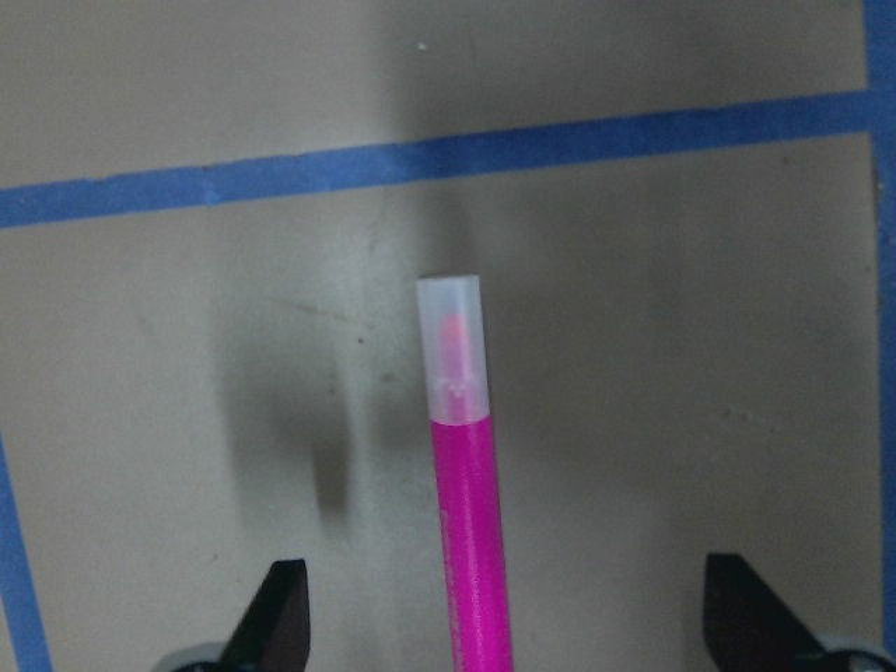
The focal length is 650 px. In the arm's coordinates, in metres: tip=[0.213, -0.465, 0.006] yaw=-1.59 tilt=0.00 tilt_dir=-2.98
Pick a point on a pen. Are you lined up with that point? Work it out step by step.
Pen: pixel (471, 518)
Where the gripper would land: (498, 548)
Error right in the picture ~ -0.007 m
Error up in the picture ~ 0.009 m
Picture right, in the arm's axes = (cos(yaw), sin(yaw)) = (cos(-1.59), sin(-1.59)) = (-0.019, -1.000)
Picture up, in the arm's axes = (-sin(yaw), cos(yaw)) = (1.000, -0.019)
Move = error right * picture right + error up * picture up = -0.007 * (-0.019, -1.000) + 0.009 * (1.000, -0.019) = (0.009, 0.007) m
New position = tip + move = (0.213, -0.465) + (0.009, 0.007) = (0.222, -0.458) m
Length of the move = sqrt(0.009**2 + 0.007**2) = 0.011 m
Lined up (within 0.02 m)? 0.011 < 0.02, so yes
